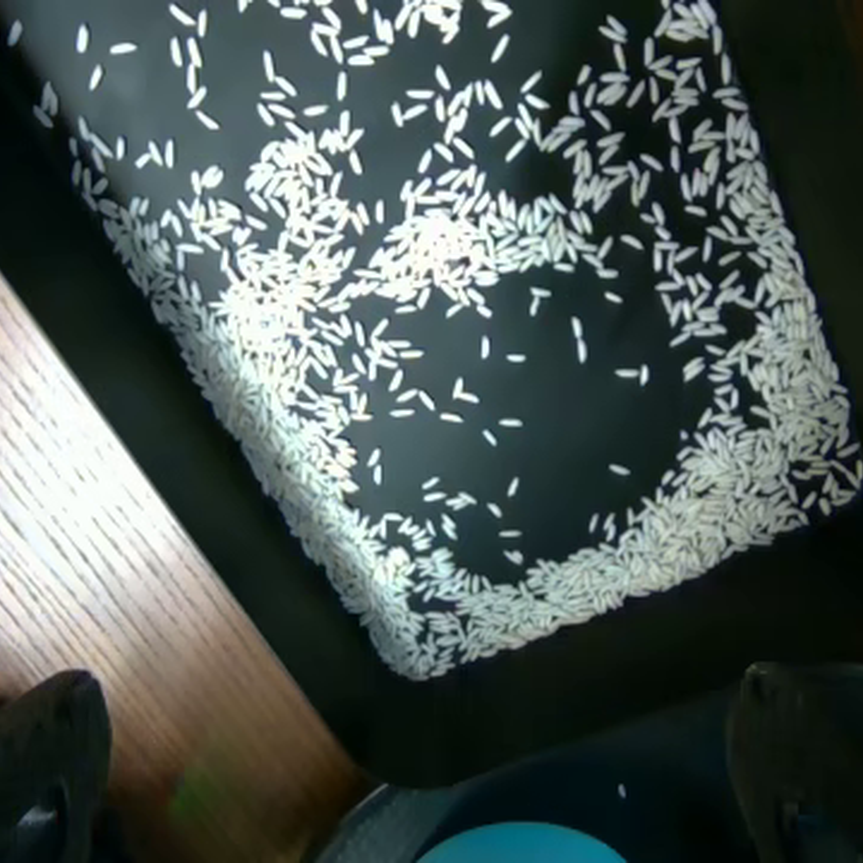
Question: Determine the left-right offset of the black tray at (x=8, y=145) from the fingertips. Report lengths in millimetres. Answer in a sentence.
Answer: I'd say 105 millimetres left.

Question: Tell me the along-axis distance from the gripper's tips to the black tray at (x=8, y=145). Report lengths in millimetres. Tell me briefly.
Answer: The black tray at (x=8, y=145): 137 millimetres.

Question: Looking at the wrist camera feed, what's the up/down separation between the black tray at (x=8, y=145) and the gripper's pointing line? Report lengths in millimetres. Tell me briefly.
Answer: About 52 millimetres up.

